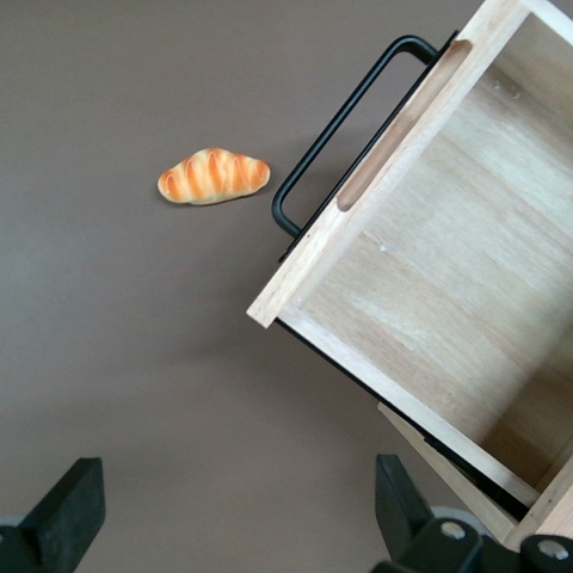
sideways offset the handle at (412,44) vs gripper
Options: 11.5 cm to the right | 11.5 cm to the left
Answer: 11.5 cm to the right
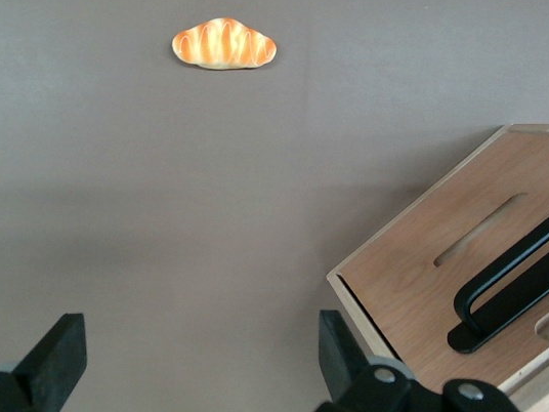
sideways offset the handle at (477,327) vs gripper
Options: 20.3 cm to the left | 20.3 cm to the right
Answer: 20.3 cm to the right
